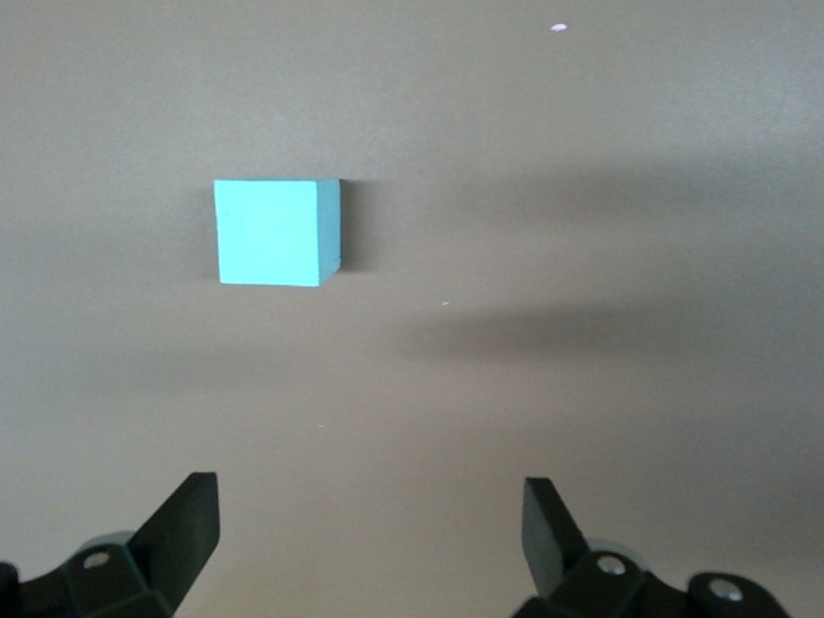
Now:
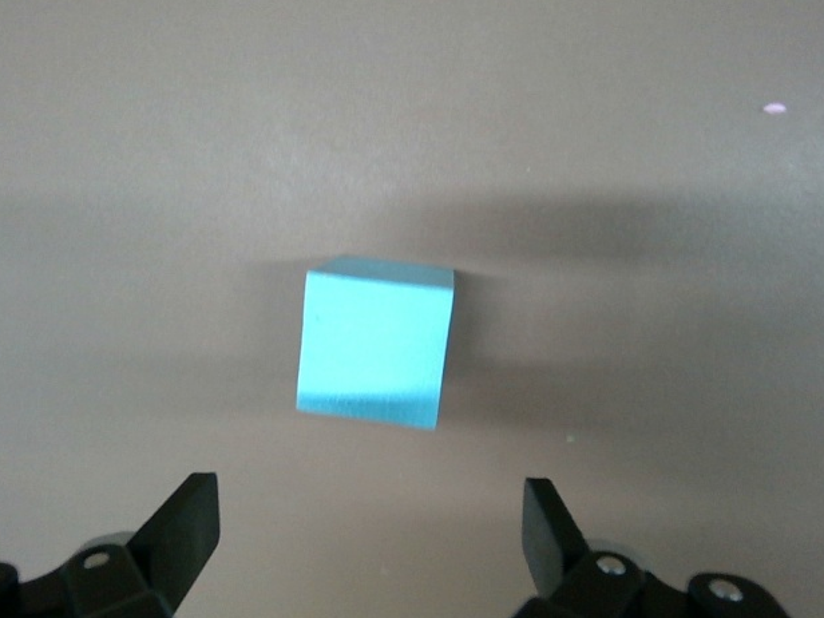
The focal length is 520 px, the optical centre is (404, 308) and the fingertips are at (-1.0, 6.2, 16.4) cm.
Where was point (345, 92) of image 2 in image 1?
[242, 50]
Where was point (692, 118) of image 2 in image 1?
[499, 41]
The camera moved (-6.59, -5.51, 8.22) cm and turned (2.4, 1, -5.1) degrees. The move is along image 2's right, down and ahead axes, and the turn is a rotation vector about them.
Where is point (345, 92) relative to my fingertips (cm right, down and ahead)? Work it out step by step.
Match in image 1: (242, 50)
Lens distortion: small
Corrected for the turn = (242, 50) rotated by (-2.4, -1, 5.1) degrees = (258, 62)
Shift in x = 258 - 345 = -87 px
Pixels from centre = 258 - 404 = -146 px
Depth = (focal length * move right - pixels from centre * move ahead) / shift = (520 * (-6.59) - (-146) * 8.22) / (-87) = (-3426.8 - (-1200.12)) / (-87) = -2226.68 / (-87) = 25.6 cm
Right of the camera = (x - centre x) * depth / focal length = (345 - 404) * 25.6 / 520 = -2.9 cm
Down from the camera = (y - centre y) * depth / focal length = (92 - 308) * 25.6 / 520 = -10.6 cm
Offset = (right, down, depth) - fingertips = (-2.9, -10.6, 25.6) - (-1.0, 6.2, 16.4) = (-1.9, -16.8, 9.2) cm
Between the fingers? no
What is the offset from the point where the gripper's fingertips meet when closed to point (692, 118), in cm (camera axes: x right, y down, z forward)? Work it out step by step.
Match in image 1: (499, 41)
Lens distortion: small
Corrected for the turn = (499, 41) rotated by (-2.4, -1, 5.1) degrees = (510, 78)
Shift in x = 510 - 692 = -182 px
Pixels from centre = 510 - 404 = 106 px
Depth = (focal length * move right - pixels from centre * move ahead) / shift = (520 * (-6.59) - 106 * 8.22) / (-182) = (-3426.8 - 871.32) / (-182) = -4298.12 / (-182) = 23.6 cm
Right of the camera ≈ 13.2 cm
Down from the camera ≈ -8.7 cm
Offset = (right, down, depth) - fingertips = (13.2, -8.7, 23.6) - (-1.0, 6.2, 16.4) = (14.2, -14.9, 7.2) cm
Between the fingers? no
